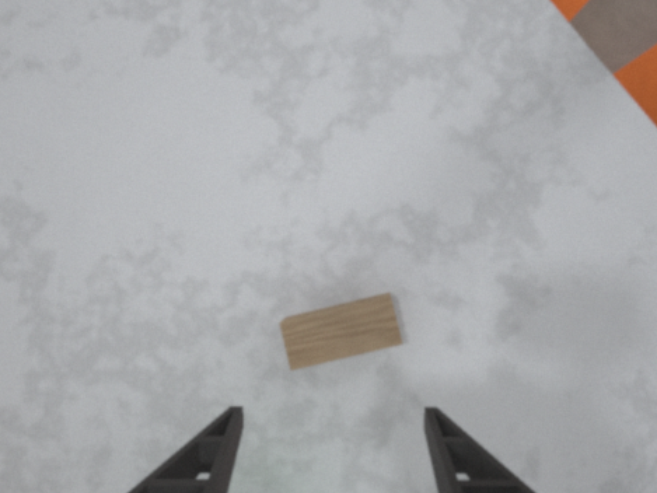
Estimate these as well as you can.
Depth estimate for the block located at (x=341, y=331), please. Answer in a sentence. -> That's 423 mm.
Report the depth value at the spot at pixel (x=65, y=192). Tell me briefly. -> Depth: 471 mm.
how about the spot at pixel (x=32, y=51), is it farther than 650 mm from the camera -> No.
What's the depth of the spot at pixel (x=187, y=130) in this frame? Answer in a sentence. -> Its depth is about 462 mm.
